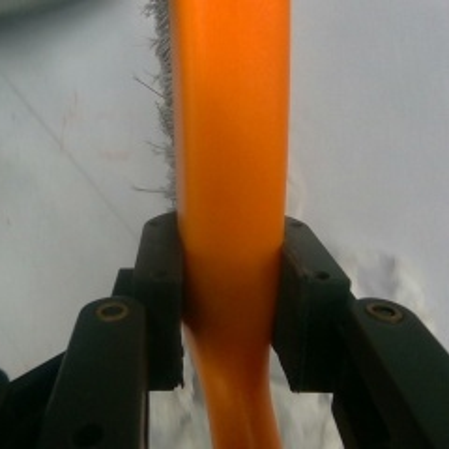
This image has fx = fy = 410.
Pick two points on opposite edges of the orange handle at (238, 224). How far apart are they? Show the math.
Physical size: about 2.2 cm
Opposite edges: (180, 224), (283, 224)
Size in pixels = 283 - 180 = 103 px
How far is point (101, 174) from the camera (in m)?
0.222
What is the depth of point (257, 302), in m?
0.088
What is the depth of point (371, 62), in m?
0.193
